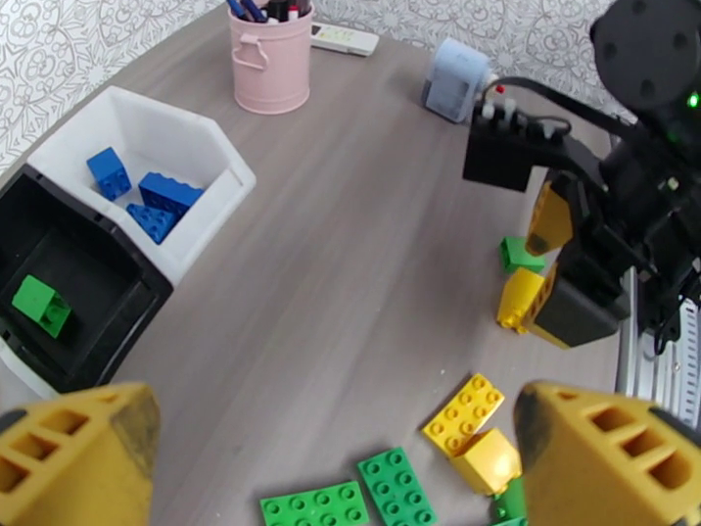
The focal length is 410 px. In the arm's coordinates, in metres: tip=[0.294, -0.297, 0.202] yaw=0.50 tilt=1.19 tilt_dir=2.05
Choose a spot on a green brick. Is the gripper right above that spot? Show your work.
Green brick: pixel (332, 505)
Spot straight below the gripper: (313, 472)
Gap right in the picture: about 0.011 m
Gap up in the picture: about -0.025 m
Picture right, in the arm's axes = (cos(yaw), sin(yaw)) = (cos(0.50), sin(0.50)) = (0.878, 0.479)
Picture up, in the arm's axes = (-sin(yaw), cos(yaw)) = (-0.479, 0.878)
Move = gap right * picture right + gap up * picture up = 0.011 * (0.878, 0.479) + (-0.025) * (-0.479, 0.878) = (0.022, -0.017) m
Target = tip + move = (0.294, -0.297) + (0.022, -0.017) = (0.316, -0.314) m
Distance to move = sqrt(0.022^2 + (-0.017)^2) = 0.028 m
Lined up (within 0.02 m)? 0.028 >= 0.02, so no
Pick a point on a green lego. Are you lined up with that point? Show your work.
Green lego: pixel (389, 477)
Spot straight below the gripper: (313, 472)
Gap right in the picture: about 0.048 m
Gap up in the picture: about -0.006 m
Picture right, in the arm's axes = (cos(yaw), sin(yaw)) = (cos(0.50), sin(0.50)) = (0.878, 0.479)
Picture up, in the arm's axes = (-sin(yaw), cos(yaw)) = (-0.479, 0.878)
Move = gap right * picture right + gap up * picture up = 0.048 * (0.878, 0.479) + (-0.006) * (-0.479, 0.878) = (0.045, 0.018) m
Target = tip + move = (0.294, -0.297) + (0.045, 0.018) = (0.339, -0.279) m
Distance to move = sqrt(0.045^2 + 0.018^2) = 0.048 m
Lined up (within 0.02 m)? 0.048 >= 0.02, so no
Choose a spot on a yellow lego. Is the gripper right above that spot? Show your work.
Yellow lego: pixel (454, 425)
Spot straight below the gripper: (313, 472)
Gap right in the picture: about 0.099 m
Gap up in the picture: about 0.029 m
Picture right, in the arm's axes = (cos(yaw), sin(yaw)) = (cos(0.50), sin(0.50)) = (0.878, 0.479)
Picture up, in the arm's axes = (-sin(yaw), cos(yaw)) = (-0.479, 0.878)
Move = gap right * picture right + gap up * picture up = 0.099 * (0.878, 0.479) + 0.029 * (-0.479, 0.878) = (0.073, 0.073) m
Target = tip + move = (0.294, -0.297) + (0.073, 0.073) = (0.367, -0.224) m
Distance to move = sqrt(0.073^2 + 0.073^2) = 0.103 m
Lined up (within 0.02 m)? 0.103 >= 0.02, so no
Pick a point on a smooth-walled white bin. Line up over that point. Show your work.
Smooth-walled white bin: pixel (161, 138)
Spot straight below the gripper: (313, 472)
Gap right in the picture: about -0.152 m
Gap up in the picture: about 0.268 m
Picture right, in the arm's axes = (cos(yaw), sin(yaw)) = (cos(0.50), sin(0.50)) = (0.878, 0.479)
Picture up, in the arm's axes = (-sin(yaw), cos(yaw)) = (-0.479, 0.878)
Move = gap right * picture right + gap up * picture up = -0.152 * (0.878, 0.479) + 0.268 * (-0.479, 0.878) = (-0.262, 0.162) m
Target = tip + move = (0.294, -0.297) + (-0.262, 0.162) = (0.032, -0.135) m
Distance to move = sqrt((-0.262)^2 + 0.162^2) = 0.308 m
Lined up already (within 0.02 m)? 0.308 >= 0.02, so no
